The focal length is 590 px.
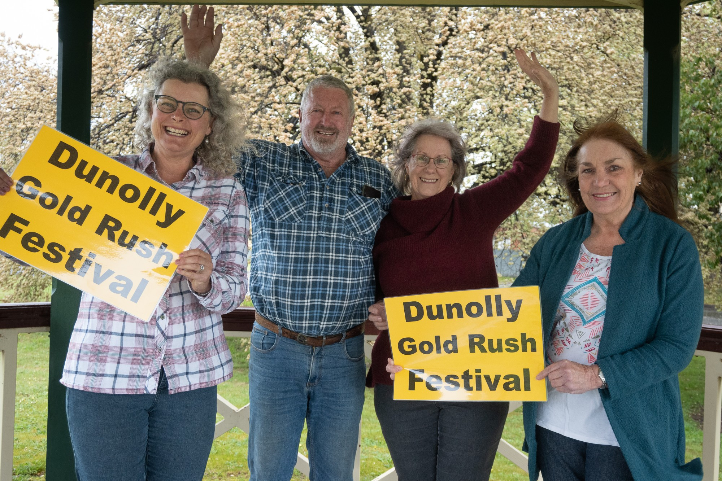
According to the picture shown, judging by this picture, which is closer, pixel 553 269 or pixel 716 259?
pixel 553 269

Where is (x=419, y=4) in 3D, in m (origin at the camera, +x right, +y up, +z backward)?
(0.27, 1.10, -2.76)

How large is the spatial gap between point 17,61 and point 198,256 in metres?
8.27

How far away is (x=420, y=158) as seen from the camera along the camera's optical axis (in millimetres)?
2219

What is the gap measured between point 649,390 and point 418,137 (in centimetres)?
118

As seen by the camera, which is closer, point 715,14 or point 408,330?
point 408,330

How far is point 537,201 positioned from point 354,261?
258 inches

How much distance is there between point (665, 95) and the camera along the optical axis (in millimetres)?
2453

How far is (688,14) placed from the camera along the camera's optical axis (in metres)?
8.80

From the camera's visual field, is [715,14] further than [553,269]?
Yes

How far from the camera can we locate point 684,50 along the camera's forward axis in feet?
29.0

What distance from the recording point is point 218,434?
8.68 ft

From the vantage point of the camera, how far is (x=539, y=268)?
1973mm

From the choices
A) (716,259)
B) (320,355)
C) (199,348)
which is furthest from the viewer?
(716,259)

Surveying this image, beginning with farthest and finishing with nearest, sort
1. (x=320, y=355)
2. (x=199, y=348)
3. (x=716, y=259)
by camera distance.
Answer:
(x=716, y=259)
(x=320, y=355)
(x=199, y=348)

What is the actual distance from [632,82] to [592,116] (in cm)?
88

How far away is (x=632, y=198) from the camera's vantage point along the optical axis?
1.85 meters

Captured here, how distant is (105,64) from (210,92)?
7.17 m

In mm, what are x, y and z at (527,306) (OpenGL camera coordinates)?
(515, -205, -1823)

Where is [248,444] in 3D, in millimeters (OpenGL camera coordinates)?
(-408, -742, -2154)

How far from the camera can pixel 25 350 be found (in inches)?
373

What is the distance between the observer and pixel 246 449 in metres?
7.90

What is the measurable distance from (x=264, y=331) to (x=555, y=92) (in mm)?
1406
